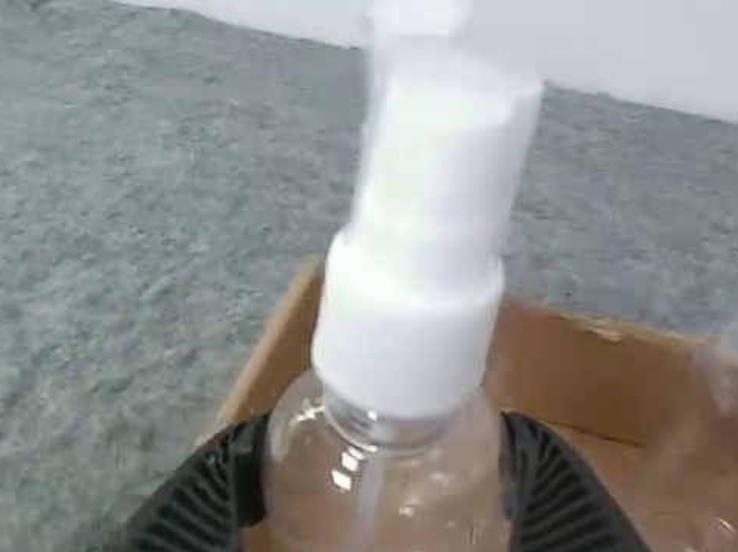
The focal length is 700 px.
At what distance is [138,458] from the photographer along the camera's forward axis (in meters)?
0.232

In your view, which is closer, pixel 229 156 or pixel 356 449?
pixel 356 449

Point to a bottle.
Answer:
(407, 314)

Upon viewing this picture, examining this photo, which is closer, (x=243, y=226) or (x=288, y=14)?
(x=243, y=226)

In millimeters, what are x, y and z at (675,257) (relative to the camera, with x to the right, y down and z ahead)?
(163, -10, 364)

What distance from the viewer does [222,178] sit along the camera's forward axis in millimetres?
363

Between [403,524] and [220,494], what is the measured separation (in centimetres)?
2.8

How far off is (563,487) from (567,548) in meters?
0.014

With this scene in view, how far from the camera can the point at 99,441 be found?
0.779 ft

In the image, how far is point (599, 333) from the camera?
0.766 feet

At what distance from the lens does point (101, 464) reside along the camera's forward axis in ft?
0.757

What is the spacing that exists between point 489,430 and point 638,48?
38.9 centimetres

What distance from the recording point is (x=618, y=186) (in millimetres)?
405

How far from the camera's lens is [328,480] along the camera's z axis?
0.352 feet

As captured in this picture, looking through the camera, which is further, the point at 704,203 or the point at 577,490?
the point at 704,203

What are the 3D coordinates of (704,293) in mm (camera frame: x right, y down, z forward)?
(169, 9, 344)

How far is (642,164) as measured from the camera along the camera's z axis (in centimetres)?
41.7

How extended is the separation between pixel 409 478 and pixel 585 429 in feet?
0.566
